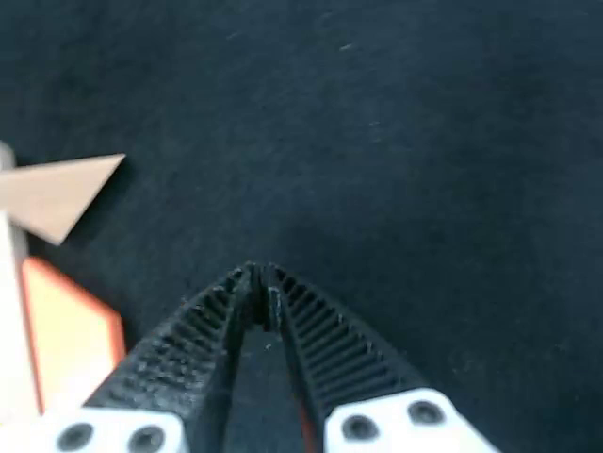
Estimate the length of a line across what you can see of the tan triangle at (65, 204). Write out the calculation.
Actual size ≈ 2.6 cm
Edge pixels: (59, 161), (69, 233)
Size in pixels = √((69 − 59)² + (233 − 161)²) = 73 px
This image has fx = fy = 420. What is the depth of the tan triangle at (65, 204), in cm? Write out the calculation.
Depth = focal length × actual size / size in pixels = 420 × 2.6 / 73 = 15.0 cm
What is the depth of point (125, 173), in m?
0.15
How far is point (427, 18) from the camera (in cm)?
16.5
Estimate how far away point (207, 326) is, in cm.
10.2
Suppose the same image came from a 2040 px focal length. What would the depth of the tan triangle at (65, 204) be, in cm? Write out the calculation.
Depth = focal length × actual size / size in pixels = 2040 × 2.6 / 73 = 72.7 cm
